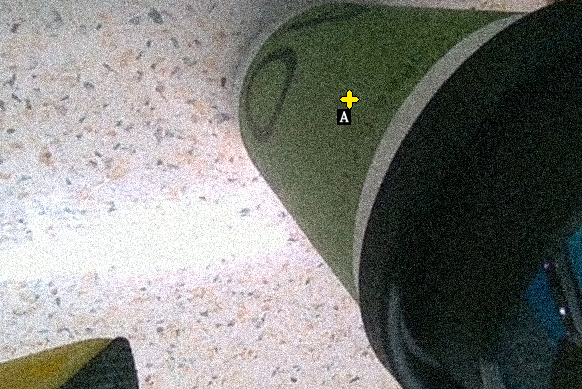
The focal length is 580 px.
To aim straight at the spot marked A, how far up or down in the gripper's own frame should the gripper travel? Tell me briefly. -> Around 3.0 centimeters up, I think.
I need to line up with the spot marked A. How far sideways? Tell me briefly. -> Best guess: 0.1 centimeters right.
